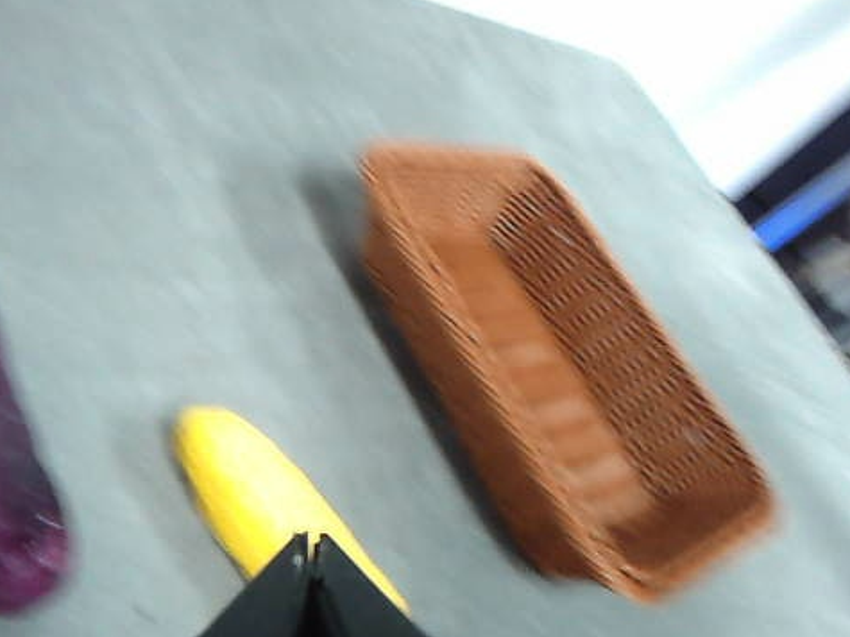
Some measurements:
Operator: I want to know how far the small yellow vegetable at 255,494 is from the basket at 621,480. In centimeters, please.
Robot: A string stretched from the small yellow vegetable at 255,494 to the basket at 621,480 would measure 28.2 centimetres.
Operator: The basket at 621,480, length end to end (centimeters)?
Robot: The span of the basket at 621,480 along its longest direction is 28.3 centimetres.
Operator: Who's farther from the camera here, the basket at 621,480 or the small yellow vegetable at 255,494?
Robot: In terms of distance to the camera, between the basket at 621,480 and the small yellow vegetable at 255,494 the larger belongs to the basket.
